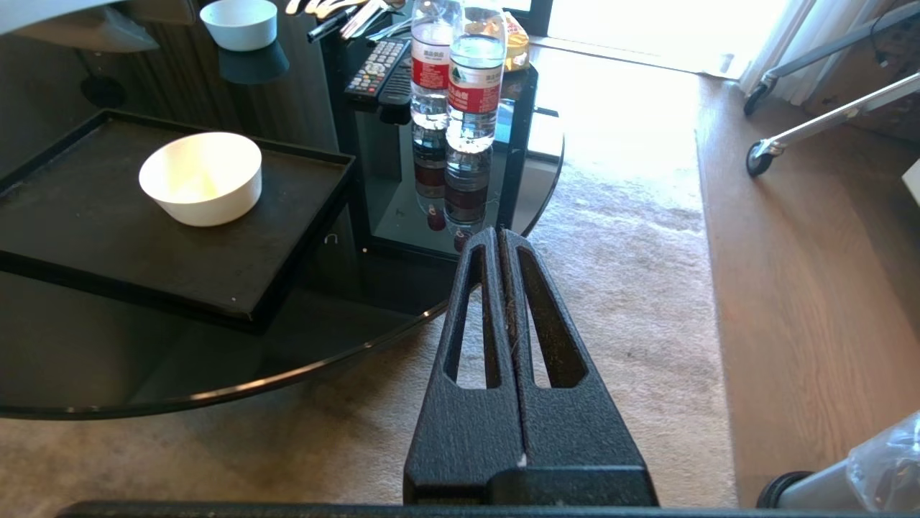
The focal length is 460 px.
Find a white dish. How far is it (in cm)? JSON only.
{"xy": [199, 177], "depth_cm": 52.5}
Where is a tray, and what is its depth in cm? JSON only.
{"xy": [90, 239], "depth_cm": 46.4}
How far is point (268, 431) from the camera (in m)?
0.782
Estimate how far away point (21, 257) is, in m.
0.439
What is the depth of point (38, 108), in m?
0.625
